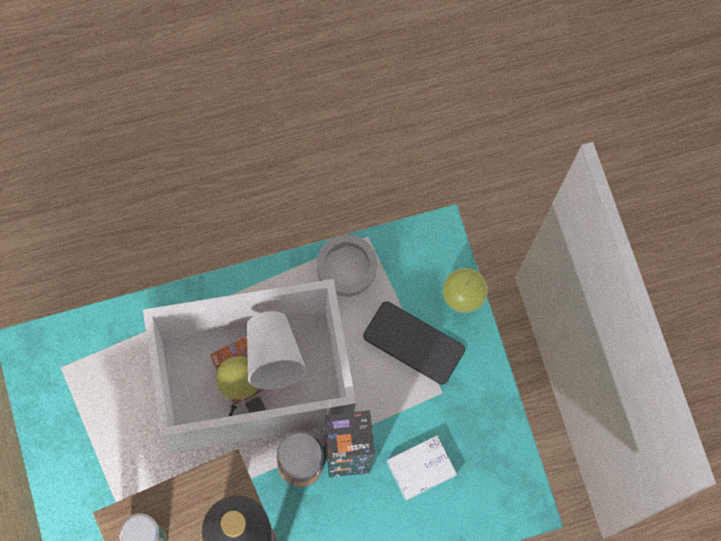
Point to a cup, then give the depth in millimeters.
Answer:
(273, 352), 2226 millimeters

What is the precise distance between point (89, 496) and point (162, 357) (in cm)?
25.2

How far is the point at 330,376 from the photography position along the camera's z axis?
241.9 cm

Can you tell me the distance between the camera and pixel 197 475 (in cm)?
212.3

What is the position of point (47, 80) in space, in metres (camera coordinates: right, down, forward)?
(-0.710, -0.431, 3.321)

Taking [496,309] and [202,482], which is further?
[496,309]

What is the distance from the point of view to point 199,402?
2.400 metres

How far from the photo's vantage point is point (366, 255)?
2.471 metres

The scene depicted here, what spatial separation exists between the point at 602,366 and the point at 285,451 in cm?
71.2

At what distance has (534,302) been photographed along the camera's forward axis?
3.109m

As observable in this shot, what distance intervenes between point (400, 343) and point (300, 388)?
0.599 ft

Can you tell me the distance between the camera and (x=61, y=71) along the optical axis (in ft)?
10.922

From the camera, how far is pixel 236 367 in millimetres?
2277

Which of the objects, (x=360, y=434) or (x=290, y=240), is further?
(x=290, y=240)

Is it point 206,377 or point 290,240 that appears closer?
point 206,377

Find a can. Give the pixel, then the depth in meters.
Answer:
(300, 458), 2.273 meters

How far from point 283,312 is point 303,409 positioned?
21.7 cm

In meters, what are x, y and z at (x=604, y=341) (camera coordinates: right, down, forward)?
(0.440, 0.128, 2.634)

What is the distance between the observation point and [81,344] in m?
2.424
